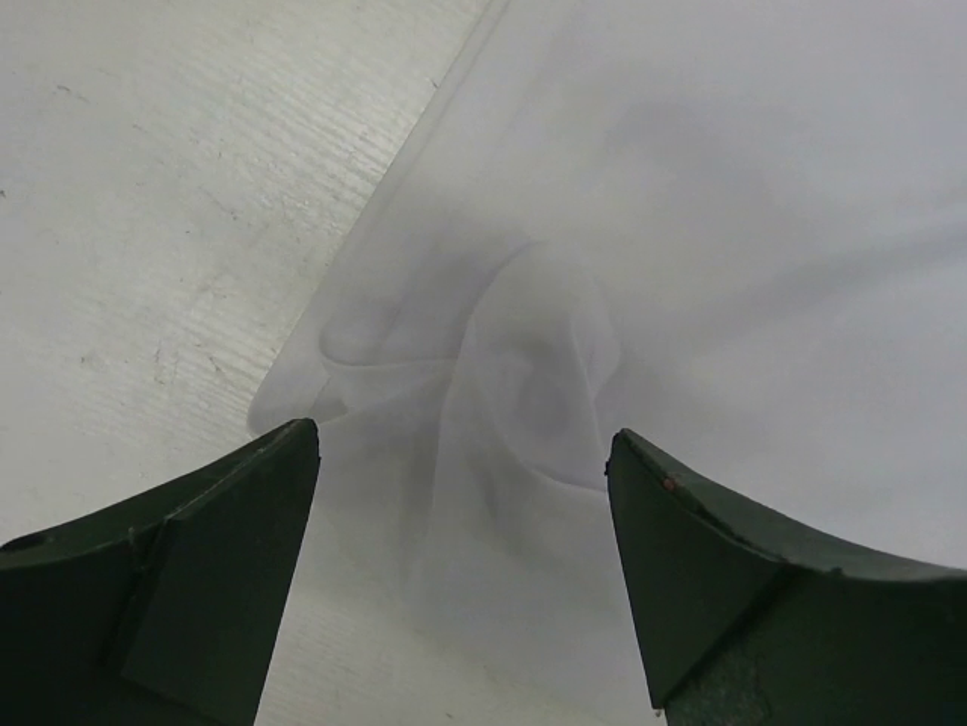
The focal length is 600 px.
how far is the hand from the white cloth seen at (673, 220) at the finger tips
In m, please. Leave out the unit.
0.103
